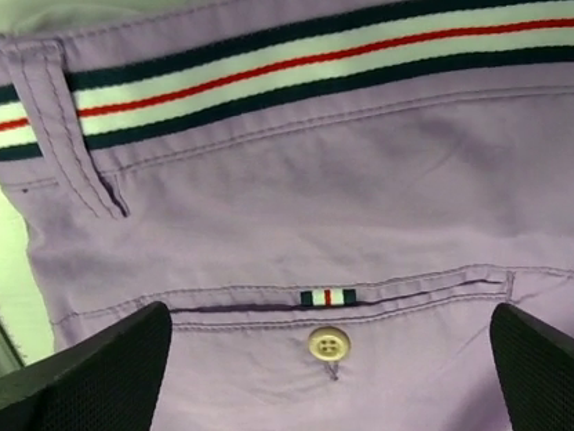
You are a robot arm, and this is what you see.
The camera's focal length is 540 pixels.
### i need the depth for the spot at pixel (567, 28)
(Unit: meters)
Roughly 0.143 m.

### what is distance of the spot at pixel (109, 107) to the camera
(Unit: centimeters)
About 16.4 cm.

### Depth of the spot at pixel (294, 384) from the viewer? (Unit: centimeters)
Roughly 21.8 cm.

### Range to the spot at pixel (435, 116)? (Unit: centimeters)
Roughly 16.0 cm.

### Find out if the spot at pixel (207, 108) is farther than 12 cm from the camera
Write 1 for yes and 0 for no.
1

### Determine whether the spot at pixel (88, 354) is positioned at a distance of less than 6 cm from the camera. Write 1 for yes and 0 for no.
0

